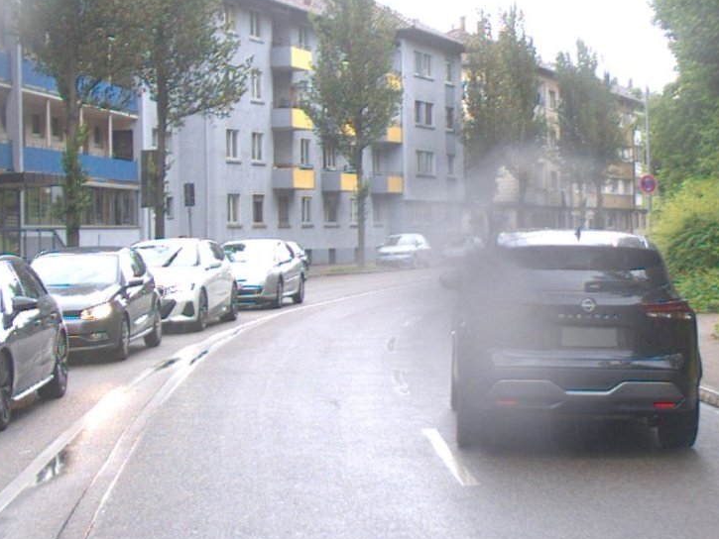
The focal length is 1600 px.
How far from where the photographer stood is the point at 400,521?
902 centimetres

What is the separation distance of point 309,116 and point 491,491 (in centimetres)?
5977

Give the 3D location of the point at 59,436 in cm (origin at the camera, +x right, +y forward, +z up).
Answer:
(-243, 1337, -130)

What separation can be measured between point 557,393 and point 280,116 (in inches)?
2546

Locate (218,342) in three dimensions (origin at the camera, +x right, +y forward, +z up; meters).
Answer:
(-2.09, 24.25, -1.03)

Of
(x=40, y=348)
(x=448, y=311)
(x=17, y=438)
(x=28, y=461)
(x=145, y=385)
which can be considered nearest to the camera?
(x=448, y=311)

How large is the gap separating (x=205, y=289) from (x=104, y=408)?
11728 millimetres

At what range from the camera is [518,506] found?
9871 mm

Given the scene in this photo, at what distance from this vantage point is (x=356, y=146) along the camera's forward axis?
70583mm

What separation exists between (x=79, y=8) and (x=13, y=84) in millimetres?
10161

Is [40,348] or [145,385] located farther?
[145,385]

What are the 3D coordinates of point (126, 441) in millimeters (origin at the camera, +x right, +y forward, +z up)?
(-1813, 12774, -1280)

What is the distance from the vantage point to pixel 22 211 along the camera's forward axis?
5051cm

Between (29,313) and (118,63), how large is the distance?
28.4 metres

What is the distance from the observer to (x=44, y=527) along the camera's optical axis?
909 cm

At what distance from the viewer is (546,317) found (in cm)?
1093

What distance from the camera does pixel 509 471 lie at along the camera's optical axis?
10827 mm

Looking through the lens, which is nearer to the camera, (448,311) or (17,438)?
(448,311)

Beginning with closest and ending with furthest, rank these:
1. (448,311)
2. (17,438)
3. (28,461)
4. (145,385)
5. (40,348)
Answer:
1. (448,311)
2. (28,461)
3. (17,438)
4. (40,348)
5. (145,385)

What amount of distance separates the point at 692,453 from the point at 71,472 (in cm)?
433

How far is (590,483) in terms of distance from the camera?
411 inches

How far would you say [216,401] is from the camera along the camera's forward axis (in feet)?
52.6
